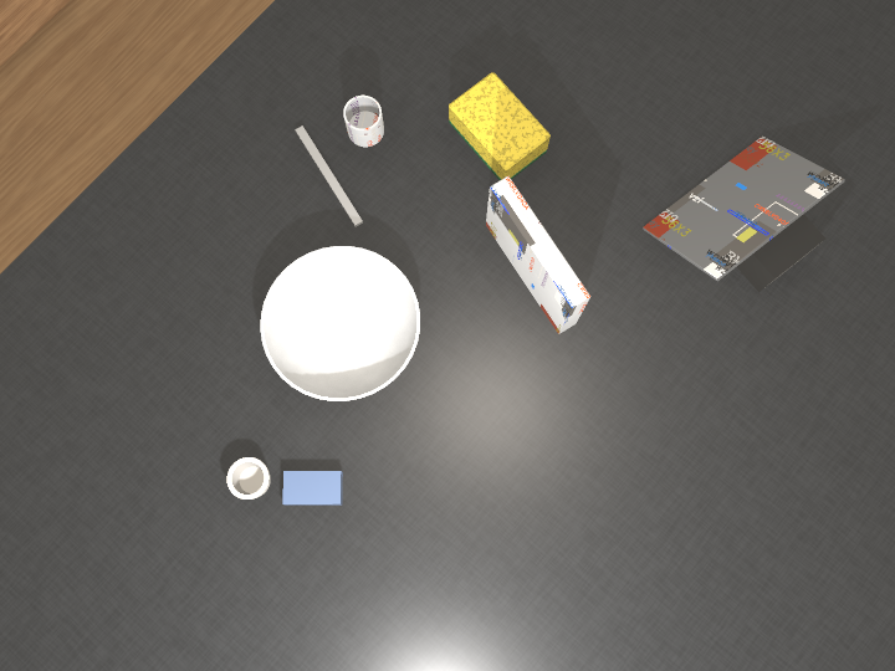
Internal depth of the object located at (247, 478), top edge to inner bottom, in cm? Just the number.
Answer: 2.0
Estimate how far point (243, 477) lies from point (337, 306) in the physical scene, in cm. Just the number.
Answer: 18.3
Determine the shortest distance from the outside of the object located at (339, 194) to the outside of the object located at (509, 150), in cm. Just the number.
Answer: 12.8
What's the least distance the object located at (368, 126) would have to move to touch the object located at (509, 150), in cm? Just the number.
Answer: 6.6
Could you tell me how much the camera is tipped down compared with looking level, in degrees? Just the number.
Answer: 77
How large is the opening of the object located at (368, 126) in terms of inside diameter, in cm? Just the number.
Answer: 3.3
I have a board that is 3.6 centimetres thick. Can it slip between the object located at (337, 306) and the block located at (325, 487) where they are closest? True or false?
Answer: True
